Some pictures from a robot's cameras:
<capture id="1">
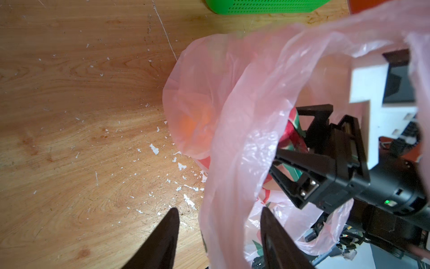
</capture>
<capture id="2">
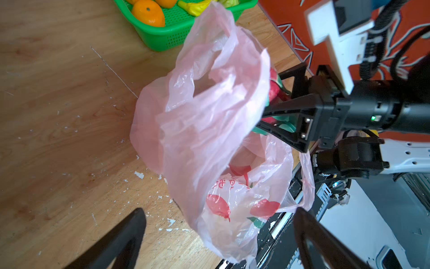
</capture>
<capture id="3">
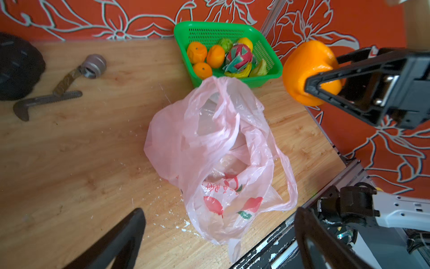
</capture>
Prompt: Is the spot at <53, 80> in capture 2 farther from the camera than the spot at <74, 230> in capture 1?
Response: Yes.

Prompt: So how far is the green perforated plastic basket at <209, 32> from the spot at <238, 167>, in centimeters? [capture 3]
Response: 47.9 cm.

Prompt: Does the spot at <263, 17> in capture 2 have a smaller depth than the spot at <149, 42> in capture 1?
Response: No.

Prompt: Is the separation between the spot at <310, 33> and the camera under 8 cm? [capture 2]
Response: No.

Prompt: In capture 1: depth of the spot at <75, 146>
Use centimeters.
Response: 23.3 cm.

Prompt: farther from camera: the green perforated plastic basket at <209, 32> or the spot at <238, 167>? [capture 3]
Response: The green perforated plastic basket at <209, 32>.

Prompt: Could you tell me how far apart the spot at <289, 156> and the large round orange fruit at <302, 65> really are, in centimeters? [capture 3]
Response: 42.0 cm.

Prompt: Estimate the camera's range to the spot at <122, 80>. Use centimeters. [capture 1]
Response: 25.8 cm.

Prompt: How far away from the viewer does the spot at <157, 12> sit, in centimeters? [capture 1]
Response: 28.1 cm.

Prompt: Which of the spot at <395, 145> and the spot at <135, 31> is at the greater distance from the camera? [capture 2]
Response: The spot at <135, 31>.

